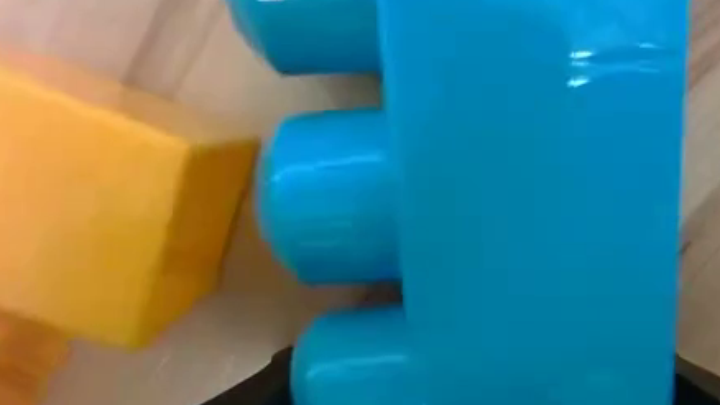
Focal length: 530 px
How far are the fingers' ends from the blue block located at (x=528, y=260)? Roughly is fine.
5 centimeters
